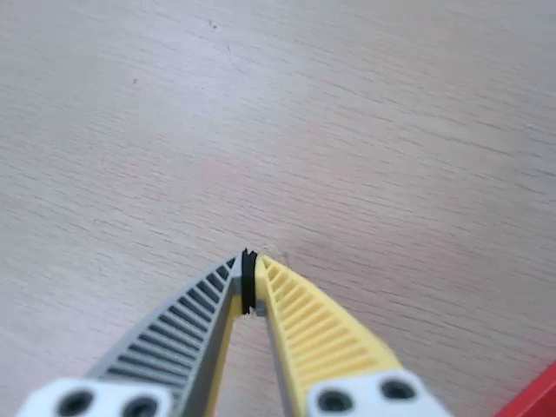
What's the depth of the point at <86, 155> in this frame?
Close to 6.1 in.
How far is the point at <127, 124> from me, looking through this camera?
Close to 6.1 in.
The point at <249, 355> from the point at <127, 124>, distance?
About 3.9 in, straight-line.
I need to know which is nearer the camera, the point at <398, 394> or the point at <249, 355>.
Pretty sure it's the point at <398, 394>.
